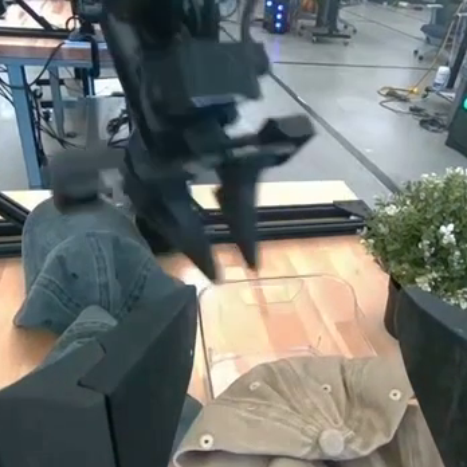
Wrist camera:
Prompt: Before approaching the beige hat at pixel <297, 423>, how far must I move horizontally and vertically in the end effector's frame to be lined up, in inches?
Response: It's 0.6 inches right and 6.0 inches down in the gripper's frame.

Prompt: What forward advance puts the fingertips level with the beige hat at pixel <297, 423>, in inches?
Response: 4.9 inches along the approach axis.

